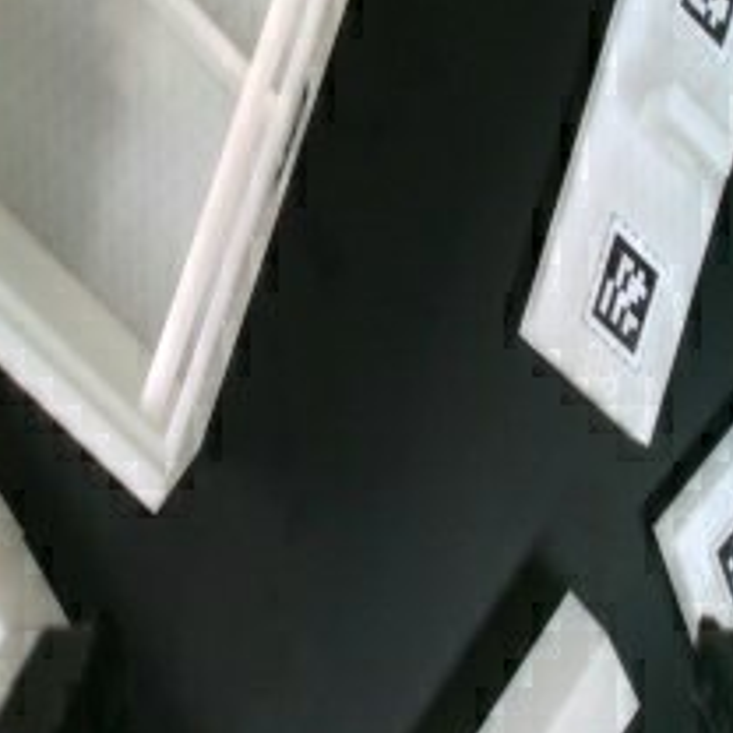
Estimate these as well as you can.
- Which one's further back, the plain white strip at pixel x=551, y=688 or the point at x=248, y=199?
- I think the plain white strip at pixel x=551, y=688.
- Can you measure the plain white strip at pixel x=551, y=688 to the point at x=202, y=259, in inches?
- They're about 6.0 inches apart.
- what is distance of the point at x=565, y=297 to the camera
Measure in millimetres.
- Estimated at 212 millimetres.
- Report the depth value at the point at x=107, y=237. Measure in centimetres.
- It's about 20.3 centimetres away.
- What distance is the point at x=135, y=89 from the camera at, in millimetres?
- Close to 202 millimetres.
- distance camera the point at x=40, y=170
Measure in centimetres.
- About 20.0 centimetres from the camera.
